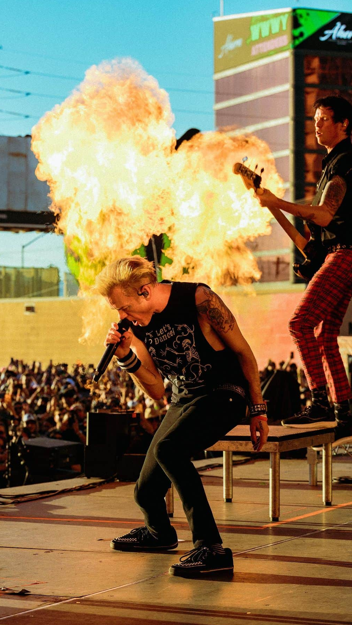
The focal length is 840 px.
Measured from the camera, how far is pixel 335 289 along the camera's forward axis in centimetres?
546

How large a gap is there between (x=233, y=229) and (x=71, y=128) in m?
2.32

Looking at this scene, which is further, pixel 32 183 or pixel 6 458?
pixel 32 183

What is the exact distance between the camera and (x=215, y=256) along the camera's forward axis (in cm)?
1461

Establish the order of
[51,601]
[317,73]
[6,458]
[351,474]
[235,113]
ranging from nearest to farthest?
1. [51,601]
2. [351,474]
3. [6,458]
4. [317,73]
5. [235,113]

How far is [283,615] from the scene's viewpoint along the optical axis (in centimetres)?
378

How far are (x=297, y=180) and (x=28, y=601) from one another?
3717 centimetres

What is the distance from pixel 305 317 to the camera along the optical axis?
217 inches

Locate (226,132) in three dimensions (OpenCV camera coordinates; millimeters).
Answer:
(744, -2676, 12452)

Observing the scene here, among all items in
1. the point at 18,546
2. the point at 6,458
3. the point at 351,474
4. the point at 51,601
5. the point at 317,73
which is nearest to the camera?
the point at 51,601

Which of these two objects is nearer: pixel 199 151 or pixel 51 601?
pixel 51 601

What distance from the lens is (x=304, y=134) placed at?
39430mm

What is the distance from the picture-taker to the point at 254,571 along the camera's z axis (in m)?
4.70

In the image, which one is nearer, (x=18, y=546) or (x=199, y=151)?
(x=18, y=546)

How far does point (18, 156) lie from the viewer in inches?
2056

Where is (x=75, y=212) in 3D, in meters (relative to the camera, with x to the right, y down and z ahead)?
(-1.20, -1.21, 10.08)

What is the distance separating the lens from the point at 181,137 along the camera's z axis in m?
11.7

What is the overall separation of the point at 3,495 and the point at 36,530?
1847 mm

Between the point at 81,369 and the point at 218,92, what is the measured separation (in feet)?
99.3

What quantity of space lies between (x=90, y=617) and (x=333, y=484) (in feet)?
17.2

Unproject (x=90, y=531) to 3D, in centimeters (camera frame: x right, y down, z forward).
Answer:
(-62, 158, 603)

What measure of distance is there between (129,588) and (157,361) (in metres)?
1.27

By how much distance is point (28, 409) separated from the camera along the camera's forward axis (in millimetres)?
15041
